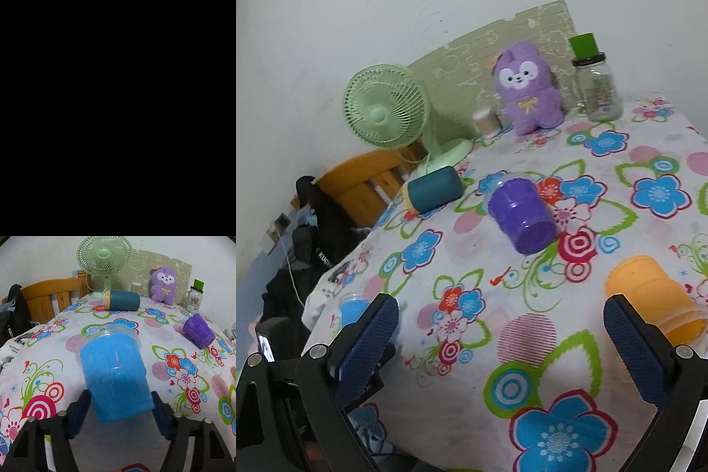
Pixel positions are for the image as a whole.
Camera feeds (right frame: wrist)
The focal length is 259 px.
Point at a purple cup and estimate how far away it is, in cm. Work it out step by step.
Location: (524, 213)
Endpoints: (501, 184), (547, 246)
Size in pixels = √((547 − 501)² + (246 − 184)²) = 77 px
True size ≈ 9.2 cm
Distance from the camera = focal length × true size ÷ size in pixels = 259 × 9.2 ÷ 77 = 30.9 cm
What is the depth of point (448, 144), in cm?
70.1
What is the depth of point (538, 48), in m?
0.515
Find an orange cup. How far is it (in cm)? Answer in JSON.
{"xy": [658, 298], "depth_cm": 13.6}
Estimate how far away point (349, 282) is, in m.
0.438
